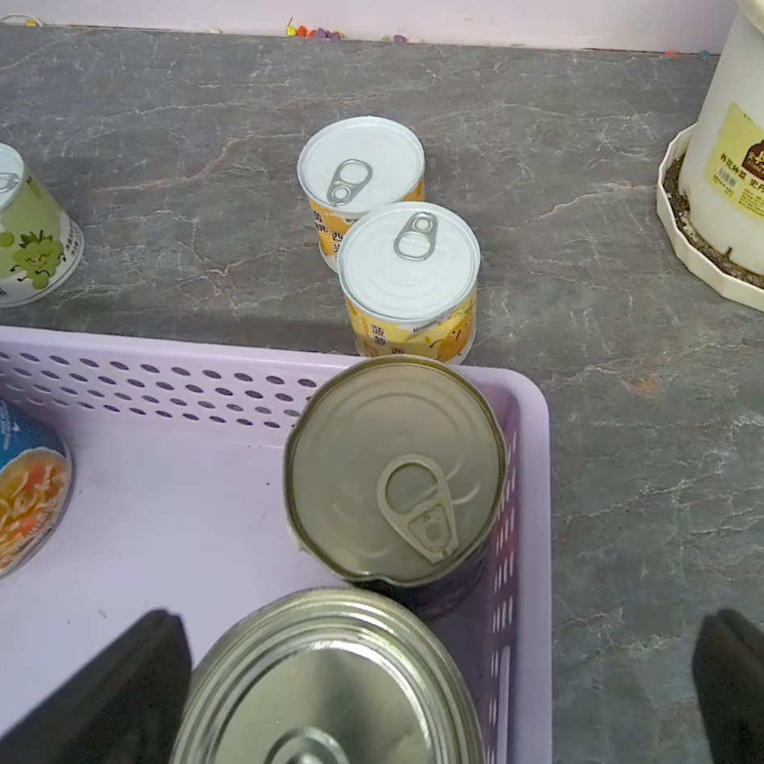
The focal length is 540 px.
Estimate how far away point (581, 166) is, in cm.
39.9
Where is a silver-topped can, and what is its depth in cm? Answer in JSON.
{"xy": [396, 446], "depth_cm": 18.1}
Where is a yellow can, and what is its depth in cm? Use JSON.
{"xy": [364, 158], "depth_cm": 32.2}
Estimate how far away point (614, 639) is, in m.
0.247
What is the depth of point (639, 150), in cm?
40.5
